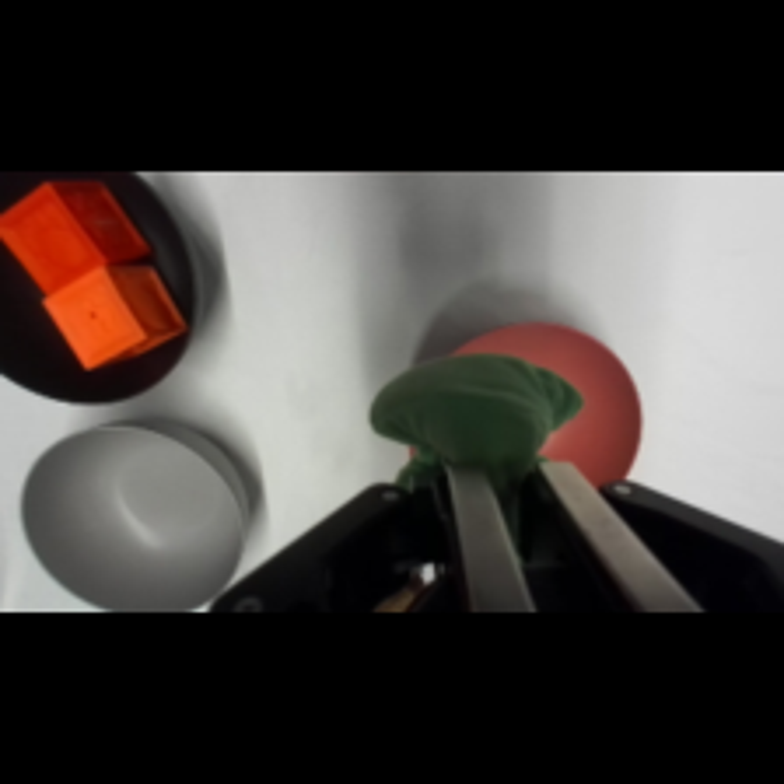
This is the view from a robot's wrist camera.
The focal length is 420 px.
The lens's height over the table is 0.352 meters.
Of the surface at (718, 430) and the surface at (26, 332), the surface at (718, 430) is lower.
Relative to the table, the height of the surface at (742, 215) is 0.000 meters.
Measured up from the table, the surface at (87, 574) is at 0.042 meters.
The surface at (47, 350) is 0.033 meters above the table.
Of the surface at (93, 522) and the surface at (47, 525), the surface at (47, 525) is higher.
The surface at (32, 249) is 0.055 meters above the table.
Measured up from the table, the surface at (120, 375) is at 0.036 meters.
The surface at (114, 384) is 0.044 meters above the table.
